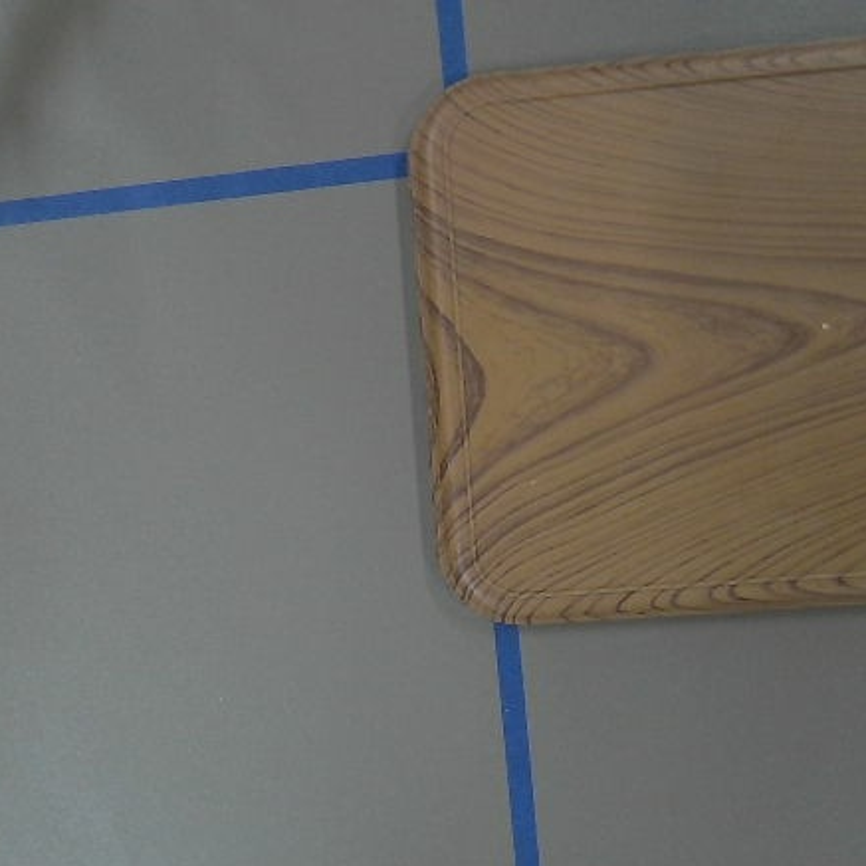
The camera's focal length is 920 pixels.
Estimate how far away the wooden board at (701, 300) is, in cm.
35.7
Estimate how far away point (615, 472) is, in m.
0.364
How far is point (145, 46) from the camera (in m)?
0.381
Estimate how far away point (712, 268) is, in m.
0.357
